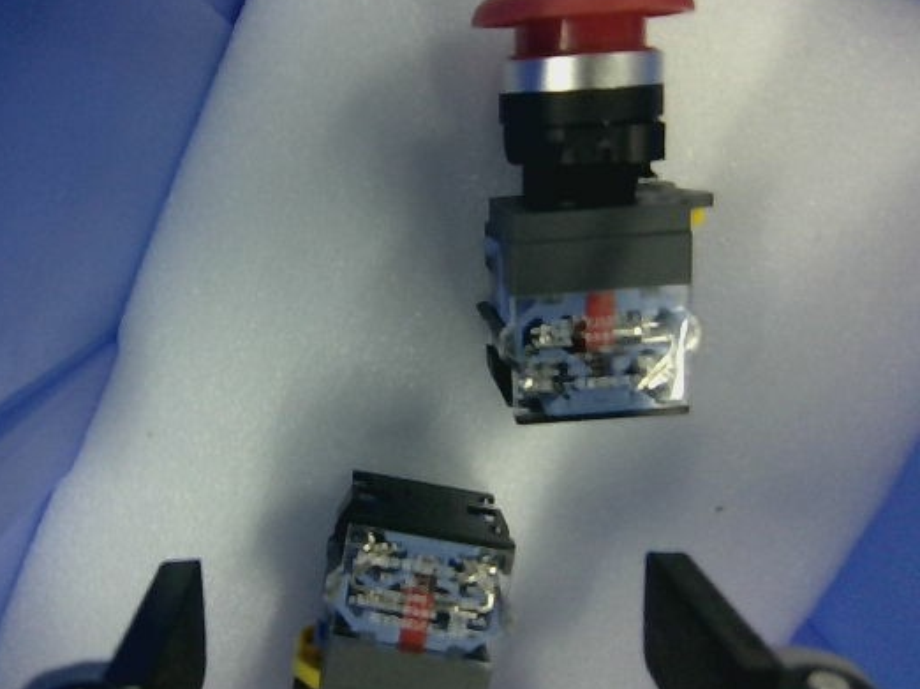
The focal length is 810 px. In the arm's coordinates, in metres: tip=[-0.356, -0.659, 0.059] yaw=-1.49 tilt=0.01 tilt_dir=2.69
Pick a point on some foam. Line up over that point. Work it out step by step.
Foam: at (304, 339)
Where the gripper would land: (419, 573)
Gap right in the picture ≈ -0.025 m
Gap up in the picture ≈ 0.044 m
Picture right, in the arm's axes = (cos(yaw), sin(yaw)) = (cos(-1.49), sin(-1.49)) = (0.081, -0.997)
Picture up, in the arm's axes = (-sin(yaw), cos(yaw)) = (0.997, 0.081)
Move = gap right × picture right + gap up × picture up = -0.025 × (0.081, -0.997) + 0.044 × (0.997, 0.081) = (0.042, 0.028) m
Target = tip + move = (-0.356, -0.659) + (0.042, 0.028) = (-0.314, -0.631) m
Distance to move = √(0.042² + 0.028²) = 0.050 m
Lined up before the move (within 0.02 m)? 0.050 ≥ 0.02, so no
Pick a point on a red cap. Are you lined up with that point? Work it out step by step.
Red cap: at (577, 18)
Where the gripper would land: (419, 573)
Gap right in the picture ≈ 0.029 m
Gap up in the picture ≈ 0.107 m
Picture right, in the arm's axes = (cos(yaw), sin(yaw)) = (cos(-1.49), sin(-1.49)) = (0.081, -0.997)
Picture up, in the arm's axes = (-sin(yaw), cos(yaw)) = (0.997, 0.081)
Move = gap right × picture right + gap up × picture up = 0.029 × (0.081, -0.997) + 0.107 × (0.997, 0.081) = (0.109, -0.020) m
Target = tip + move = (-0.356, -0.659) + (0.109, -0.020) = (-0.247, -0.679) m
Distance to move = √(0.109² + (-0.020)²) = 0.111 m
Lined up (within 0.02 m)? 0.111 ≥ 0.02, so no
